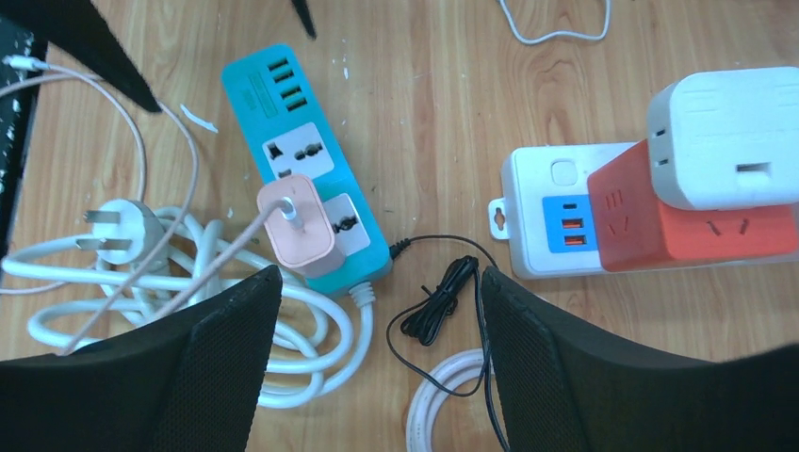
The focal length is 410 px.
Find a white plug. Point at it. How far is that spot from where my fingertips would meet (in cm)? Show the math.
Where the fingertips would meet: pixel (379, 277), depth ≈ 14.9 cm
White plug: pixel (723, 117), depth ≈ 16.4 cm
Forward = object depth - fingertip depth = 16.4 - 14.9 = 1.5 cm
Right of the fingertips ≈ 14.0 cm
Down from the fingertips ≈ -6.3 cm
Distance = √(forward² + right² + down²) = √(1.5² + 14.0² + (-6.3)²) = 15.4 cm
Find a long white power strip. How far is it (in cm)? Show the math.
Location: (547, 171)
Edges: (559, 146), (566, 276)
Size in the image = √((566 - 559)² + (276 - 146)²) = 130 px
Physical size ≈ 7.9 cm
Distance = focal length × physical size / size in the image = 410 × 7.9 / 130 = 24.9 cm
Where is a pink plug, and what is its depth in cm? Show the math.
Location: (301, 233)
Edges: (271, 239), (326, 216)
Size in the image = √((326 - 271)² + (239 - 216)²) = 60 px
Physical size ≈ 2.7 cm
Distance = focal length × physical size / size in the image = 410 × 2.7 / 60 = 18.4 cm
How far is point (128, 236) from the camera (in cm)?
21.2
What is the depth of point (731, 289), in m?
0.262
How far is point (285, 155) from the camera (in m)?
0.237
